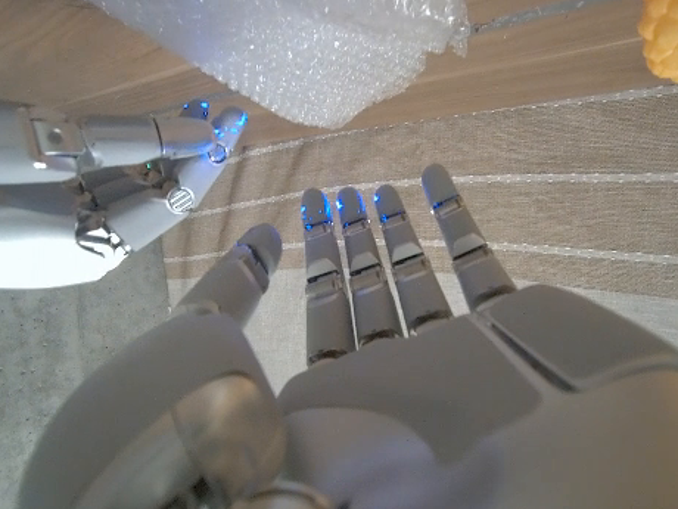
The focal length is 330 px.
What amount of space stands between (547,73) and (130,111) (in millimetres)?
618

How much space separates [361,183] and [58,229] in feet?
1.86

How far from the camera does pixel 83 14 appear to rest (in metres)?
0.29

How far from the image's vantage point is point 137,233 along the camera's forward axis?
0.19 meters

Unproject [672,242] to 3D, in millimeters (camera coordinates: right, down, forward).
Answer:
(484, -16, 470)

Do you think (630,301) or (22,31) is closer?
(22,31)

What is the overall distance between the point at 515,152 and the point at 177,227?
34.03 inches

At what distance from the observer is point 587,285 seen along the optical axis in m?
0.52

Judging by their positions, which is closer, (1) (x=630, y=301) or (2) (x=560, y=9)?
(2) (x=560, y=9)

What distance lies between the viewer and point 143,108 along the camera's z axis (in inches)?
20.94

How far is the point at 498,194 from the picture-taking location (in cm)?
56.9

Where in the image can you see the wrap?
(307,46)

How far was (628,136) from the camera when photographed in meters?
0.48

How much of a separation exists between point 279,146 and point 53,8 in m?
0.50

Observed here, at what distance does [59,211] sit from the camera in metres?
0.16

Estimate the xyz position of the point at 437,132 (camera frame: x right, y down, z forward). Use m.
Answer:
(0.180, -0.206, 0.604)

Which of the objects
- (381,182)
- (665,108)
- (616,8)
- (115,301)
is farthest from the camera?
(115,301)

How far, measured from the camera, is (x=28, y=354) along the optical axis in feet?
2.40
